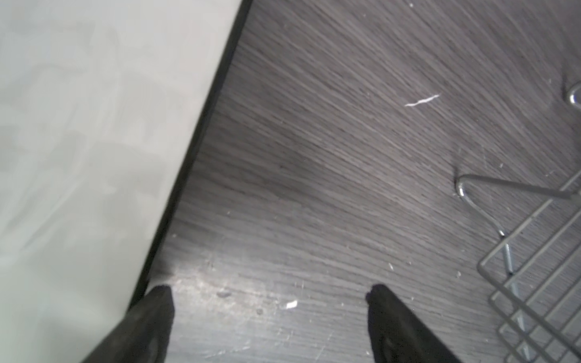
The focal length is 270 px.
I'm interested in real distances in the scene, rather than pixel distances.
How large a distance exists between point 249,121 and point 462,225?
0.496 ft

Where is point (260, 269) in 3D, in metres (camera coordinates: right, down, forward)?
(-0.014, 0.036, 0.125)

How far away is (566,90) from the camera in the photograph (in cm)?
19.9

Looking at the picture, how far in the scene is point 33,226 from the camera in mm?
83

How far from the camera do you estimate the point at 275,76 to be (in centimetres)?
10.5

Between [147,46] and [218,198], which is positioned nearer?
[147,46]

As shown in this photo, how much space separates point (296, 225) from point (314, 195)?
0.01 metres

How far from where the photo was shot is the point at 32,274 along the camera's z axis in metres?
0.09

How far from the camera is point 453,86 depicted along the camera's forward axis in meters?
0.15

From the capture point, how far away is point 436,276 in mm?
183

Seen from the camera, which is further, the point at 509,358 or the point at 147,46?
the point at 509,358

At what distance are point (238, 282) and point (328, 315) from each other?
2.19 inches

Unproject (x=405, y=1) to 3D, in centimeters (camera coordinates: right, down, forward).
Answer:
(5.3, -7.9, 12.3)

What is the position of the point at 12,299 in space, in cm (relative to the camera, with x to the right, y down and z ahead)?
(-9.2, 3.6, 8.6)

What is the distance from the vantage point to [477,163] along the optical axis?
0.572 ft

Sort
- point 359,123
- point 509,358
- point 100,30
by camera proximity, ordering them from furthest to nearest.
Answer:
point 509,358 > point 359,123 > point 100,30

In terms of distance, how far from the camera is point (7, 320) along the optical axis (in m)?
0.09

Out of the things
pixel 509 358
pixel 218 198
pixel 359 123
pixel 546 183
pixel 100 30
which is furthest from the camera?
pixel 509 358

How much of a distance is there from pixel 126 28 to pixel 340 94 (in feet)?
0.28

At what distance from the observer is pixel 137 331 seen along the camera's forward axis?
7.3 cm

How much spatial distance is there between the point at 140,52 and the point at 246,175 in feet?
0.19

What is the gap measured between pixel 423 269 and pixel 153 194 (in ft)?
0.52

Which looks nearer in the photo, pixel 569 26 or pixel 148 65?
pixel 148 65
